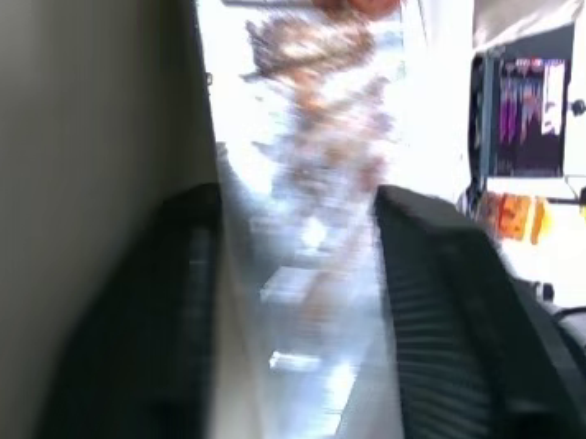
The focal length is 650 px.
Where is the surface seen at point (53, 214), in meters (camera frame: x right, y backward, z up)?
(-0.028, -0.074, 0.001)

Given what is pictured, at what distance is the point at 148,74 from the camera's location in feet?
0.276

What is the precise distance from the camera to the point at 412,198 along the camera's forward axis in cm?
9.5

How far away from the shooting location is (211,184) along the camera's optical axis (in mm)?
87

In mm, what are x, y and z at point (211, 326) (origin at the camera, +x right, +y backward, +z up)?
(-8, -67, -11)

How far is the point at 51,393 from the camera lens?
0.199 ft

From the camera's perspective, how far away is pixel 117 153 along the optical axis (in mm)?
81

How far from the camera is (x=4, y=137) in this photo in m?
0.067

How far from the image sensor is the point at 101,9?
75 mm

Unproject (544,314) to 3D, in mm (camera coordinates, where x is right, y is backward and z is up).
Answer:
(26, -72, -10)

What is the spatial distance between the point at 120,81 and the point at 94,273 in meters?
0.025

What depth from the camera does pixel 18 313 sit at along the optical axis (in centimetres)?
7.0

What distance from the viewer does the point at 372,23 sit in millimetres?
166

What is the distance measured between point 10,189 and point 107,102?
0.018 meters
